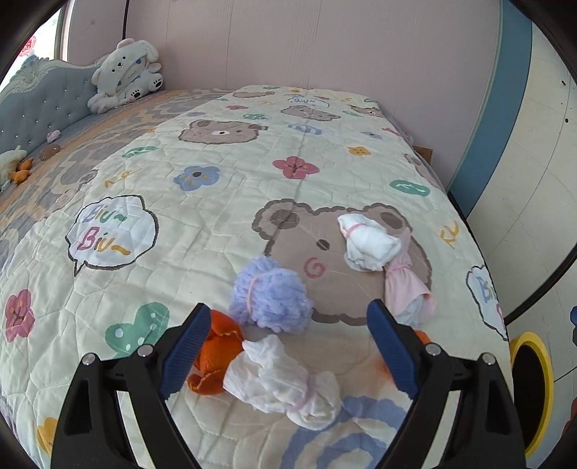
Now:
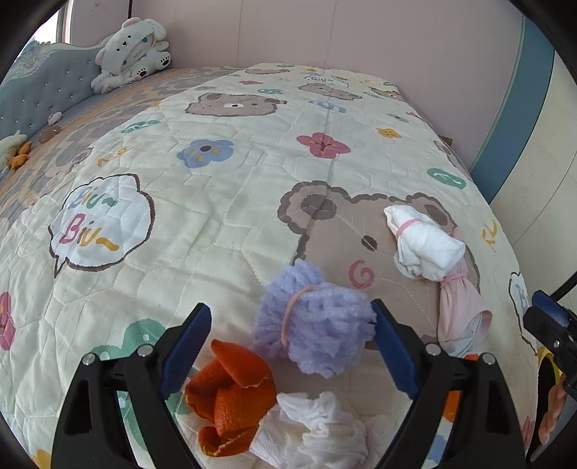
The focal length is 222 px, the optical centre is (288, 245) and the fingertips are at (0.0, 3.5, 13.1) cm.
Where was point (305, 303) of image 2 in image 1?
[261, 280]
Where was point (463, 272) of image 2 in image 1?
[405, 263]
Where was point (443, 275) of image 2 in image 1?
[381, 265]
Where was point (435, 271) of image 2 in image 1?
[375, 262]
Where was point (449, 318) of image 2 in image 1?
[391, 300]
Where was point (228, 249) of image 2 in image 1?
[214, 252]
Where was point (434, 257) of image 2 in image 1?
[372, 251]
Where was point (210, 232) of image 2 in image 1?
[201, 240]
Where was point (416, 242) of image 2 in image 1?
[359, 241]
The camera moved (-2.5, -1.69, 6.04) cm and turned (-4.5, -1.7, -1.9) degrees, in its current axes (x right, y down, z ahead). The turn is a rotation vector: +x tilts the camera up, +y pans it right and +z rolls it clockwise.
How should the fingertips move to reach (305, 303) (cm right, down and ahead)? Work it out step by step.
In image 1: (261, 280)
Lens distortion: small
Corrected for the turn = (261, 280) rotated by (4.5, 1.7, 1.9) degrees = (267, 261)
Shift in y = 261 − 303 = -42 px
Pixels from centre = 261 − 245 = 16 px
Depth = (focal length × move down − pixels from centre × move ahead) ÷ shift = (222 × (-1.69) − 16 × 6.04) ÷ (-42) = (-375.18 − 96.64) ÷ (-42) = -471.82 ÷ (-42) = 11.2 cm
Right of the camera = (x − centre x) × depth ÷ focal length = (305 − 288) × 11.2 ÷ 222 = 0.9 cm
Down from the camera = (y − centre y) × depth ÷ focal length = (303 − 245) × 11.2 ÷ 222 = 2.9 cm
Offset = (right, down, depth) − fingertips = (0.9, 2.9, 11.2) − (0.0, 3.5, 13.1) = (0.9, -0.6, -1.9) cm
Between the fingers? yes
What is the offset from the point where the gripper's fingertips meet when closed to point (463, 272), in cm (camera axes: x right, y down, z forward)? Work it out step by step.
In image 1: (405, 263)
Lens distortion: too large to triangulate
Depth ≈ 15.1 cm
Right of the camera ≈ 15.6 cm
Down from the camera ≈ 2.4 cm
Offset = (right, down, depth) − fingertips = (15.6, 2.4, 15.1) − (0.0, 3.5, 13.1) = (15.6, -1.1, 2.0) cm
Between the fingers? no
